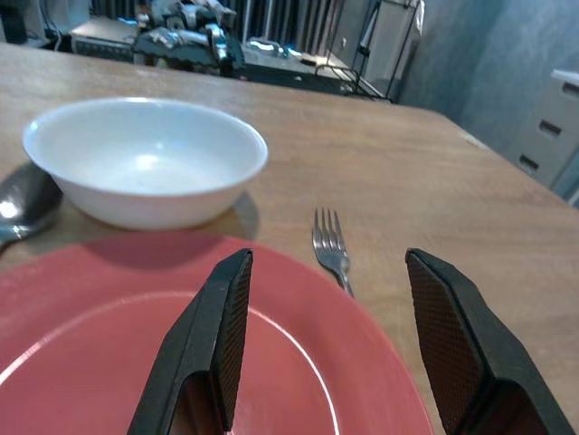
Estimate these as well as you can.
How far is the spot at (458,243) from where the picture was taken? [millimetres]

Around 300 millimetres.

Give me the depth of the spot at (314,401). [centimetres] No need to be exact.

15 centimetres, roughly.

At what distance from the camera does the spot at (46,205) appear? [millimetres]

Roughly 221 millimetres.

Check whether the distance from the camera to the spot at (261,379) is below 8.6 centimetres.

nope

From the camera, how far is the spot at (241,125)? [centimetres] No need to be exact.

Approximately 29 centimetres.

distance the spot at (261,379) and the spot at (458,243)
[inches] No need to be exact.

~8 inches

